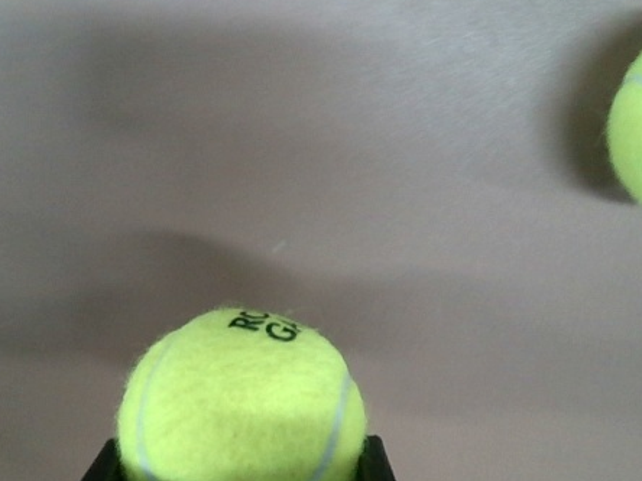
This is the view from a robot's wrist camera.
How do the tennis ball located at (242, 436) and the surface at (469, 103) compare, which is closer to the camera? the tennis ball located at (242, 436)
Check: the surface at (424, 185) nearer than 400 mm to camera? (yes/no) yes
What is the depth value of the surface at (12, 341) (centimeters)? approx. 23.2 cm
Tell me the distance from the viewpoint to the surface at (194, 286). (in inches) approx. 8.9 in
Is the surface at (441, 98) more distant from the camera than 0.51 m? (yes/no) no
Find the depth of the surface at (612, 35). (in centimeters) approx. 19.8 cm
